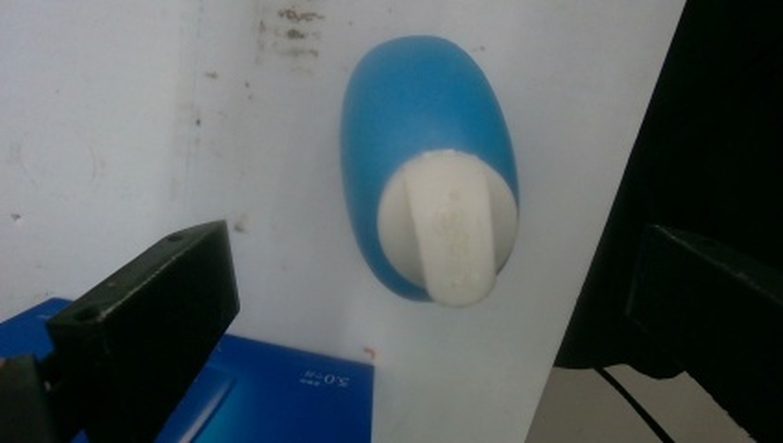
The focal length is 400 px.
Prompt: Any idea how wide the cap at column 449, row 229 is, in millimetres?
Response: It measures about 33 millimetres.

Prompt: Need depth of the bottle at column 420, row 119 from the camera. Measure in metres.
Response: About 0.10 metres.

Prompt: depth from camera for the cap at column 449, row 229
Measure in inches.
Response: Maybe 3 inches.

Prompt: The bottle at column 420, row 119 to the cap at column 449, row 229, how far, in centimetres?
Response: The distance is about 3 centimetres.

